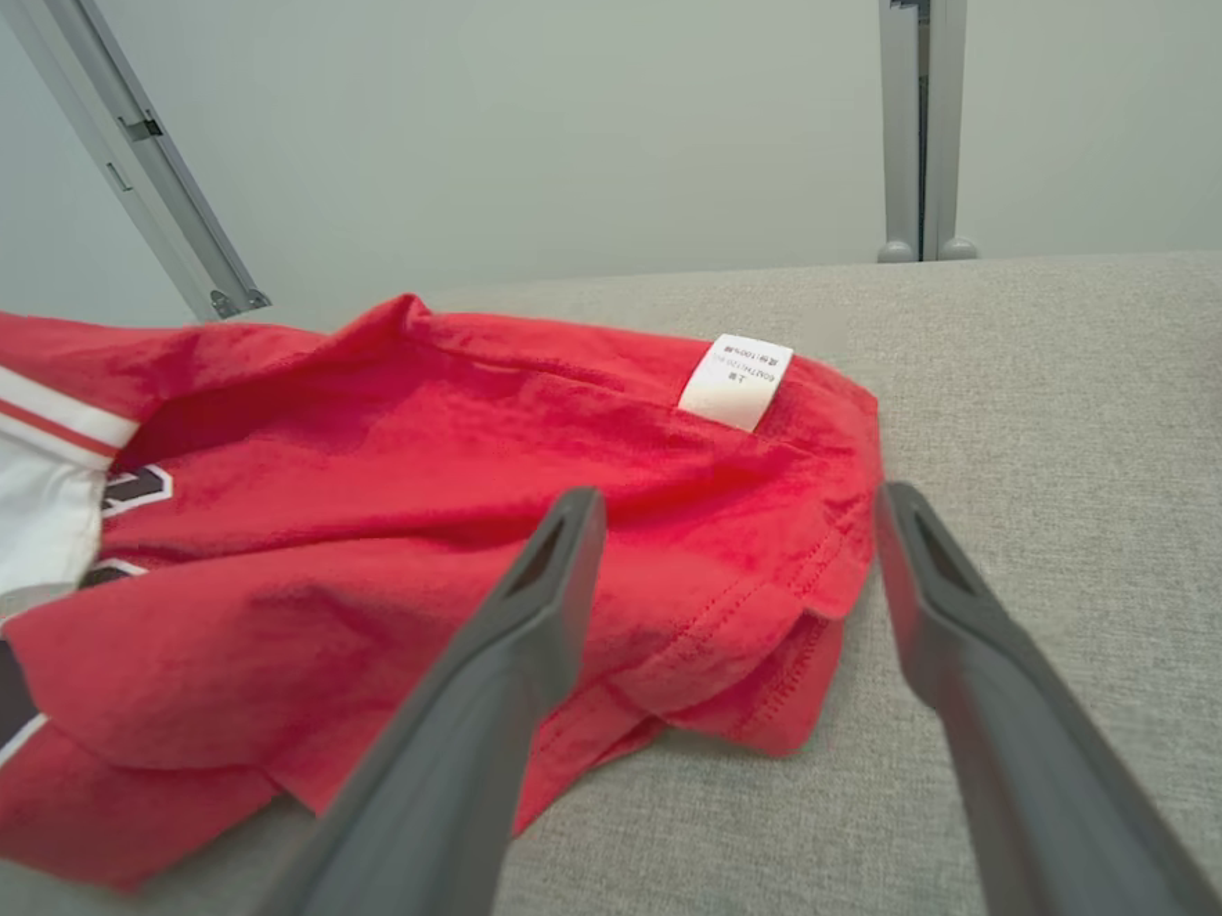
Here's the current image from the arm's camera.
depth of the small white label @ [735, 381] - 22.1 cm
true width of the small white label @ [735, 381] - 2.6 cm
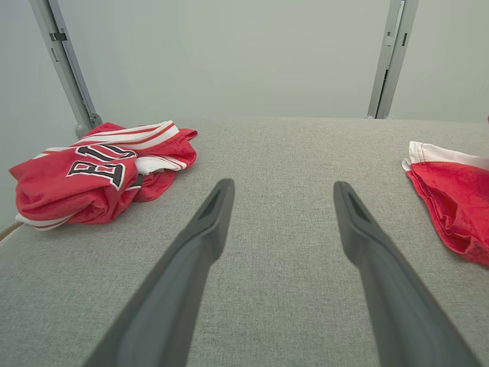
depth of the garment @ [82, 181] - 22.0 cm
